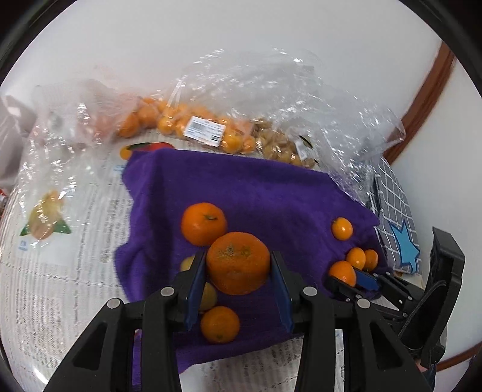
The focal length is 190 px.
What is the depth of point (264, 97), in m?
0.287
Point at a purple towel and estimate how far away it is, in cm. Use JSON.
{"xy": [247, 187], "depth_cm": 24.8}
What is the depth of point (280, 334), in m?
0.122
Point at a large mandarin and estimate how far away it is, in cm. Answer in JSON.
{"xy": [238, 262], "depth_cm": 10.0}
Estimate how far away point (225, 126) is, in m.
0.269
